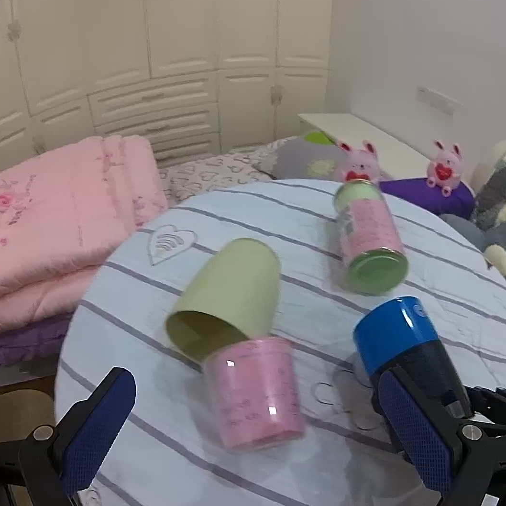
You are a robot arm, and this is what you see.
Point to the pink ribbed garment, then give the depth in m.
no pink ribbed garment visible
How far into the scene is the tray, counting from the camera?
no tray visible
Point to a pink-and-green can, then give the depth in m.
x=367, y=243, 0.265 m
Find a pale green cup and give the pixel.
x=228, y=301
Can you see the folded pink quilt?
yes
